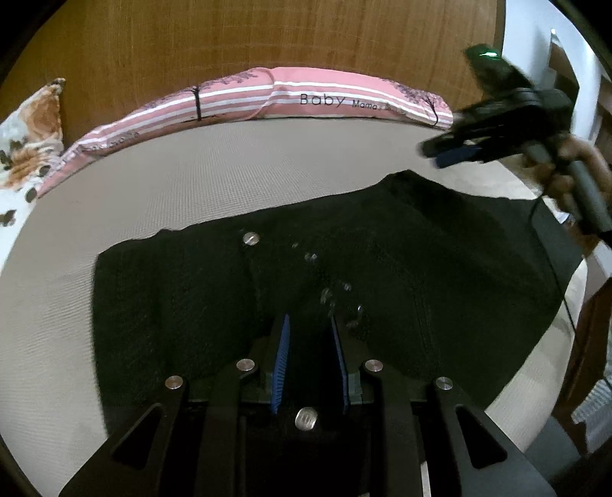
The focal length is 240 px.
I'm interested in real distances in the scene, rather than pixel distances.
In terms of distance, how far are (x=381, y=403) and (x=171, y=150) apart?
39.7 cm

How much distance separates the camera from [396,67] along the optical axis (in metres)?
0.50

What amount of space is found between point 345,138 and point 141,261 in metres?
0.36

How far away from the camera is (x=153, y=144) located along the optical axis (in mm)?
313

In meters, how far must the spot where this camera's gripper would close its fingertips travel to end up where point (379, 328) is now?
0.05

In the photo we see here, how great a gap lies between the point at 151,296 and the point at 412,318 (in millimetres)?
166

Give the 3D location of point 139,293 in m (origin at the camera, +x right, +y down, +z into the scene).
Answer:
(-0.103, 0.022, 0.117)

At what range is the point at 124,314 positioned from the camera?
0.351 ft

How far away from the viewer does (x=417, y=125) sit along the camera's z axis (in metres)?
0.50

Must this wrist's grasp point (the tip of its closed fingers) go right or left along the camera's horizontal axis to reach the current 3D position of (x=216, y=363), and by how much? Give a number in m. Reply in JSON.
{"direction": "left", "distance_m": 0.047}

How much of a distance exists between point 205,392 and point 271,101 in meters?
0.44

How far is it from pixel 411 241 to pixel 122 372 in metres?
0.23

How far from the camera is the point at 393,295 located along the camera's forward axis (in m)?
0.15

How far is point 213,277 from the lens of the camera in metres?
0.13

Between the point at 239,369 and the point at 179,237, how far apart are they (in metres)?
0.11

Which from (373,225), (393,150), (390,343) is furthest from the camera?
(393,150)

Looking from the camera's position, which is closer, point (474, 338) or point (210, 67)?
point (474, 338)

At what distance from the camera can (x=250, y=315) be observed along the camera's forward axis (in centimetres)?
12.6

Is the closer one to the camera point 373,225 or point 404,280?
point 404,280

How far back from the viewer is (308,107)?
0.39 m

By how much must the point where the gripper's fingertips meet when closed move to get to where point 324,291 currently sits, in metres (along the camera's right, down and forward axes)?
(0.011, -0.014, 0.014)

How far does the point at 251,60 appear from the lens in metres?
0.41

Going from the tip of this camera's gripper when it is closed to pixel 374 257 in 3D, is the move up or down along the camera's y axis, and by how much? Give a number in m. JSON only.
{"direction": "up", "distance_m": 0.035}

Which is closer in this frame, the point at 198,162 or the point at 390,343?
the point at 390,343

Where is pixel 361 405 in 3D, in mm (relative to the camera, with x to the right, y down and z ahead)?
(17, 46, 62)

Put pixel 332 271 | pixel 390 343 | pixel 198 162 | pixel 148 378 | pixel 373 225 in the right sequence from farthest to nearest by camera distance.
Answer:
pixel 198 162, pixel 373 225, pixel 332 271, pixel 390 343, pixel 148 378

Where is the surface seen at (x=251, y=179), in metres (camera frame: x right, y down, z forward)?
(-0.064, -0.091, 0.257)
